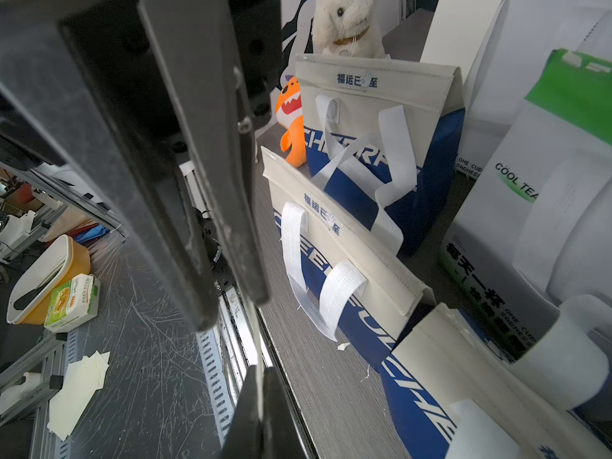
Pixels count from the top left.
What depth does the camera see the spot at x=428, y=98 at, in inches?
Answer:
10.2 inches
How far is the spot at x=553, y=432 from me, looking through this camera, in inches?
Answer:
5.5 inches
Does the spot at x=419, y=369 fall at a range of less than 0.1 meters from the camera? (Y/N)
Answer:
N
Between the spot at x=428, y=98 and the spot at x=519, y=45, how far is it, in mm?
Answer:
139 millimeters
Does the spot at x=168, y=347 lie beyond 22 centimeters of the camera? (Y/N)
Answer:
Y
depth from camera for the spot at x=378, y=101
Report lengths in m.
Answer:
0.296 meters
